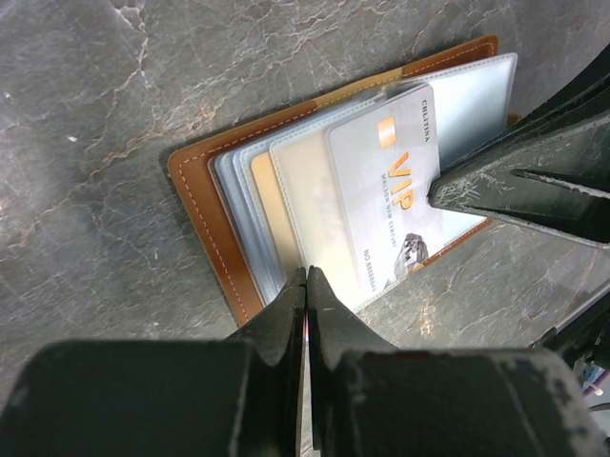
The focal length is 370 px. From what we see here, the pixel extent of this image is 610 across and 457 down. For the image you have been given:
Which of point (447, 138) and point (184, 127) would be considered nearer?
point (184, 127)

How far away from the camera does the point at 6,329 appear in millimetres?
115

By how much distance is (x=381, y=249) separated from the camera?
0.172 m

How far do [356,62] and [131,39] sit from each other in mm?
82

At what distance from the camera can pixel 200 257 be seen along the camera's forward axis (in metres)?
0.140

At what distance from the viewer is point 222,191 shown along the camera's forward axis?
129 millimetres

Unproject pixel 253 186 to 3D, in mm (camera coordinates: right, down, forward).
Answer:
(-20, -15, 127)

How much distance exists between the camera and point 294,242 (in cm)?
14.4

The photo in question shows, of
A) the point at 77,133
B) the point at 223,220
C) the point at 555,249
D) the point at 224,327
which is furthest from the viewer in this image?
the point at 555,249

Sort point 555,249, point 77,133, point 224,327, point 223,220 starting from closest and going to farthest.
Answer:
point 77,133, point 223,220, point 224,327, point 555,249

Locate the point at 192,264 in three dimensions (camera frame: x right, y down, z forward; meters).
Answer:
(-0.044, 0.013, 0.139)

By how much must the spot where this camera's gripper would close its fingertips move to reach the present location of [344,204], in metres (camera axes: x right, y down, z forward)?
(0.016, -0.030, 0.002)

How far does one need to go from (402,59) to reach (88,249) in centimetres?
14.3

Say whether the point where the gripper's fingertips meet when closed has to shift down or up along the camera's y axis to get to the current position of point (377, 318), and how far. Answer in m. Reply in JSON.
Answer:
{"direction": "down", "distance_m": 0.029}

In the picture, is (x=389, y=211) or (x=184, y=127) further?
(x=389, y=211)

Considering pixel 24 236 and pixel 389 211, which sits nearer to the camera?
pixel 24 236

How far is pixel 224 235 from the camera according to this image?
0.134m

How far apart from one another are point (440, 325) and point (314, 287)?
15.4 cm

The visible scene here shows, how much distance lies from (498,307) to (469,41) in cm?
19.1

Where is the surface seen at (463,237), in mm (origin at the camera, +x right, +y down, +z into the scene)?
(87, 5, 212)

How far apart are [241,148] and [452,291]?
6.78 inches

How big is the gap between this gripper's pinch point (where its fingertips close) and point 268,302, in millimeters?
18

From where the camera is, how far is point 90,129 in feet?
0.359

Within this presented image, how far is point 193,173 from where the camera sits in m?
0.125

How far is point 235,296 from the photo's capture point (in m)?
0.146

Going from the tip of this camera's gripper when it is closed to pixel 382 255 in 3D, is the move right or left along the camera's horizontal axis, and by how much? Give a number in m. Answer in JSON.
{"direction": "right", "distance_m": 0.035}

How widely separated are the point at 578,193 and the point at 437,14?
10.1cm
